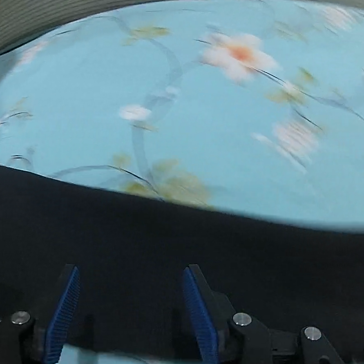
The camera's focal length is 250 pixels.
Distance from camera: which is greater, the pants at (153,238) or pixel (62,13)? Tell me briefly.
Of the two, the pants at (153,238) and pixel (62,13), the farther is pixel (62,13).
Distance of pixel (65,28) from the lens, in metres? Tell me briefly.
The camera is separated from pixel (65,28) by 0.392 m.
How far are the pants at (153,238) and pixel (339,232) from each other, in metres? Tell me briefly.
The estimated distance from pixel (339,232) to the pants at (153,238) is 0.163 m.
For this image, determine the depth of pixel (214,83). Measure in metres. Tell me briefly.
In camera coordinates, pixel (214,83) has a depth of 0.307 m.
